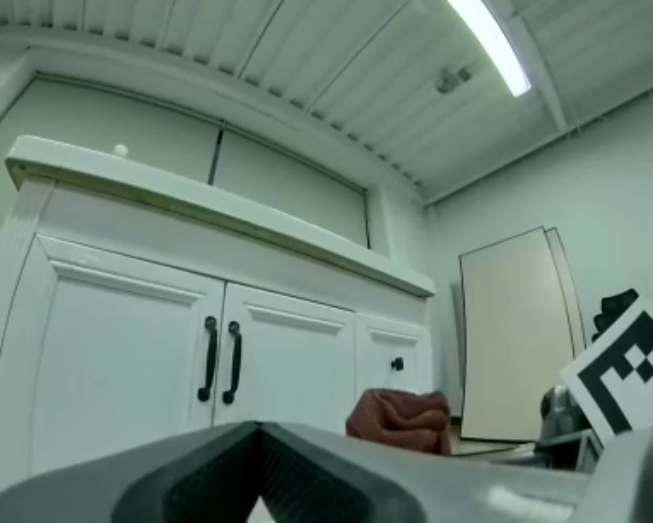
Q1. If you measured from the camera, how much farther would the spot at pixel (294, 88) be than the spot at pixel (199, 450)?
1. 69.0 cm 2. 208.7 cm 3. 120.0 cm 4. 39.7 cm
A1. 2. 208.7 cm

Q2. Compute the depth of the spot at pixel (472, 364) in camera coordinates.
1. 1839.2 cm 2. 211.4 cm 3. 894.3 cm 4. 434.9 cm
A2. 2. 211.4 cm

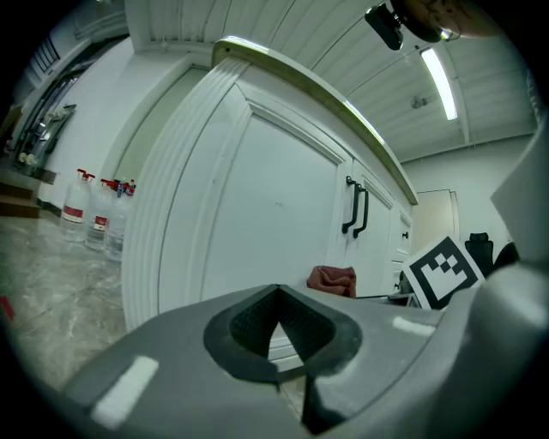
Q3. If you measured from the camera, how much farther would the spot at pixel (383, 279) be than the cloth at (333, 279)?
1. 16.2 cm 2. 32.2 cm
A3. 1. 16.2 cm

Q4. Compute the depth of the spot at pixel (310, 168) in camera coordinates.
1. 9.8 cm 2. 99.1 cm 3. 45.9 cm 4. 21.2 cm
A4. 4. 21.2 cm

